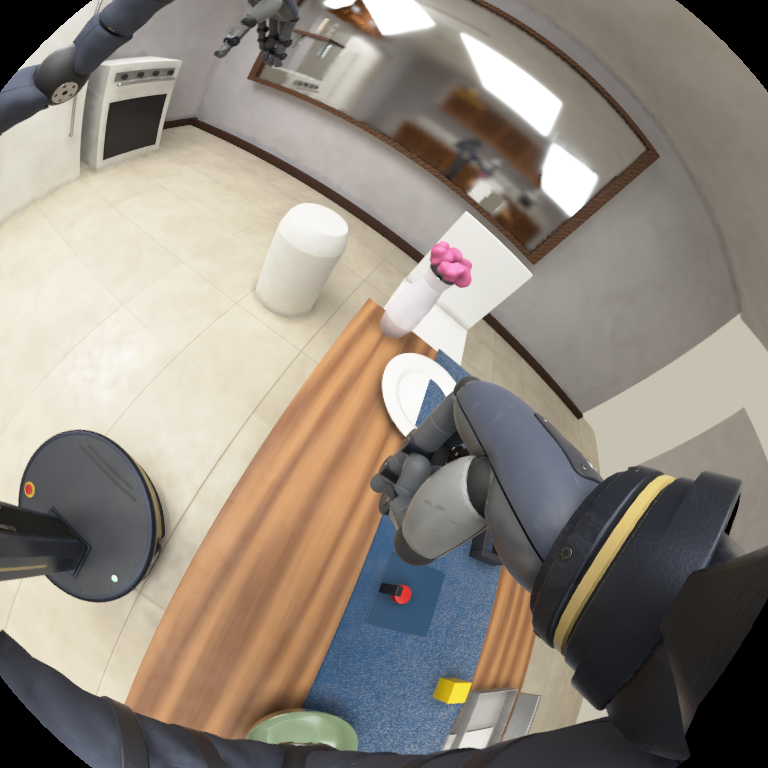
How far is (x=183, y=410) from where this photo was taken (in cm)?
100.2

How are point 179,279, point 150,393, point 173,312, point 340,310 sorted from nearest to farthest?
point 150,393
point 173,312
point 179,279
point 340,310

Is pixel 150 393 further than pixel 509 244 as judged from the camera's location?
No

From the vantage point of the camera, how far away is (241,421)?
1.132 meters

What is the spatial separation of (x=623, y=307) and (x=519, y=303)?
118.5 cm

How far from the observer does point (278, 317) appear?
1.490 m

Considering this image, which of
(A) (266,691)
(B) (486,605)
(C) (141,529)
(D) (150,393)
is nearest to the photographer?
(A) (266,691)

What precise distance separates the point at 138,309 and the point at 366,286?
4.969 ft

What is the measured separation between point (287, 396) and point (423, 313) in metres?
0.877

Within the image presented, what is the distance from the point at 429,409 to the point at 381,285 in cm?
169.0

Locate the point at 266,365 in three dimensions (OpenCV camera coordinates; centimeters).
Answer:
(-56.6, -8.9, 132.2)

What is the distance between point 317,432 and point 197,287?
1318 millimetres

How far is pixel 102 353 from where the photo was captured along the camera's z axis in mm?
852

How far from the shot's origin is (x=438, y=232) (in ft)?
8.192

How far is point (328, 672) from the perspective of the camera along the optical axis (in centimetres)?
28.8

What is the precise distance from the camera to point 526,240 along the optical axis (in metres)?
2.154

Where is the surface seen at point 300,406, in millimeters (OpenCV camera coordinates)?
(-151, 41, 511)

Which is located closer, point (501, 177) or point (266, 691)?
point (266, 691)

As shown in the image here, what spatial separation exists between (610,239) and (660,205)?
2.246 feet

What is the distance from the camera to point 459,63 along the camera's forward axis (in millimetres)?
1216

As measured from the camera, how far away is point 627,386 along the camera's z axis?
2.773m

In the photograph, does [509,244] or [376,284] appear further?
[509,244]

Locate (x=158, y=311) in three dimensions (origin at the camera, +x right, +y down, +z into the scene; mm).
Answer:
(-1105, -355, 1096)
